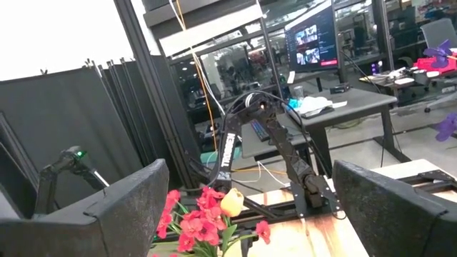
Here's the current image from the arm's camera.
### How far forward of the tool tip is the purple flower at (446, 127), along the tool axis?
6.1 in.

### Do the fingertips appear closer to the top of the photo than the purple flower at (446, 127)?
No.

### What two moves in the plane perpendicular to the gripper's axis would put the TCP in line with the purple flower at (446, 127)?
9.4 in to the right and 1.5 in down.

